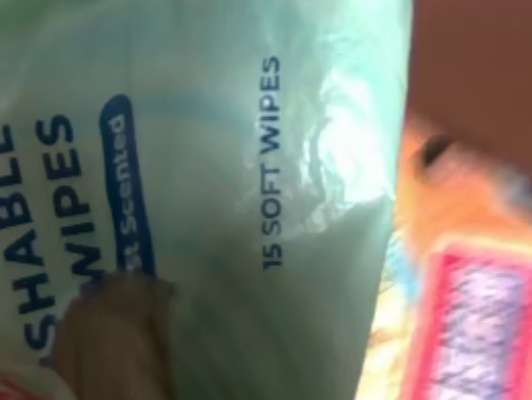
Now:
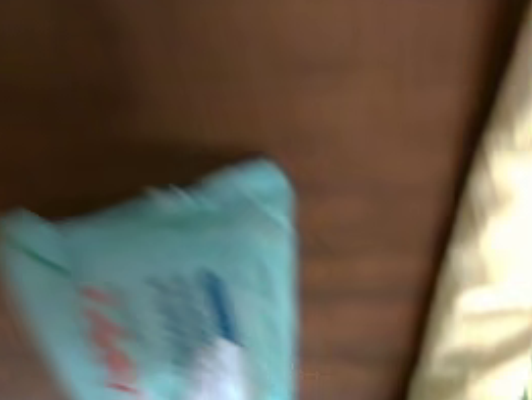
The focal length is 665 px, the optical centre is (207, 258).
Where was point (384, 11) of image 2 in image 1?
hidden
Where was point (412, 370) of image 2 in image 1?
hidden
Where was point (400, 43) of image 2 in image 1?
hidden
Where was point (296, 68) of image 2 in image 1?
hidden
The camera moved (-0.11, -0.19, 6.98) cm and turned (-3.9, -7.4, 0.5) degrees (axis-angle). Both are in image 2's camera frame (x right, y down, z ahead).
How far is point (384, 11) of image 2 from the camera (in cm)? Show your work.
In image 1: hidden, so can't triangulate
Estimated depth ≈ 20.3 cm
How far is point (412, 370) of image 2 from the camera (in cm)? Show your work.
In image 1: hidden, so can't triangulate
Estimated depth ≈ 20.2 cm
